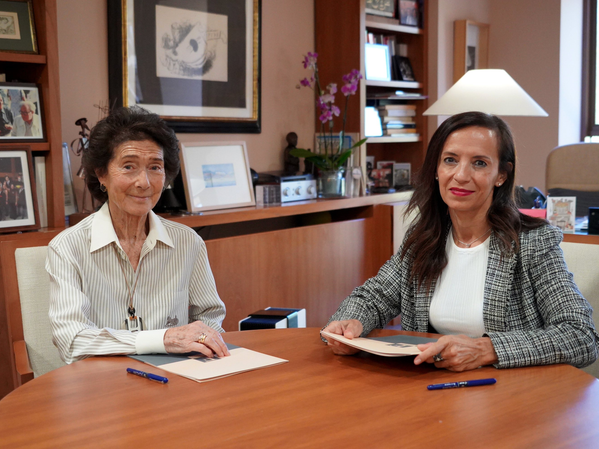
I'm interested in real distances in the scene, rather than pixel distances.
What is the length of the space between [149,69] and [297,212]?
104 cm

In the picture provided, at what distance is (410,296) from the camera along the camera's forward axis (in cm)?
171

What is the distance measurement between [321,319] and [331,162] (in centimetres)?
92

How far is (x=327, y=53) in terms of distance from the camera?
153 inches

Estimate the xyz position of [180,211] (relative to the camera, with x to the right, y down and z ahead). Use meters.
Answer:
(-0.57, -0.06, 2.93)

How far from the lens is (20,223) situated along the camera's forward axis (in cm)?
237

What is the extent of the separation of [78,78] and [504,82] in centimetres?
215

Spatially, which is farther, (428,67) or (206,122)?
(428,67)

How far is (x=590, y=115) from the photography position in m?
4.91

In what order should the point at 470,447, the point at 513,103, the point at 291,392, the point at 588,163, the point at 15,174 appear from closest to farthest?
1. the point at 470,447
2. the point at 291,392
3. the point at 15,174
4. the point at 513,103
5. the point at 588,163

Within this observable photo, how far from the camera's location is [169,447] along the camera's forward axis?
97 cm

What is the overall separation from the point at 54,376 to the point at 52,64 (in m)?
1.51

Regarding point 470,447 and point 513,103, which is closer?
point 470,447

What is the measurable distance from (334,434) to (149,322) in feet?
2.86

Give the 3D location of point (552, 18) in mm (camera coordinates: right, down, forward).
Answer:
(1948, -1584, 4696)

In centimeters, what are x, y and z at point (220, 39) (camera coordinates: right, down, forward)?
(-43, -102, 337)

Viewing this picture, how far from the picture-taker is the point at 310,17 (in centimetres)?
389

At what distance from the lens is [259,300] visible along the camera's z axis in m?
3.09

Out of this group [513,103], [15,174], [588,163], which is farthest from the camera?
[588,163]

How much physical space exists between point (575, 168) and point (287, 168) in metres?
1.86

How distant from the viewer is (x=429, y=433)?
39.4 inches

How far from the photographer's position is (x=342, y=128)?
3.84 m

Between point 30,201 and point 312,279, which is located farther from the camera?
point 312,279
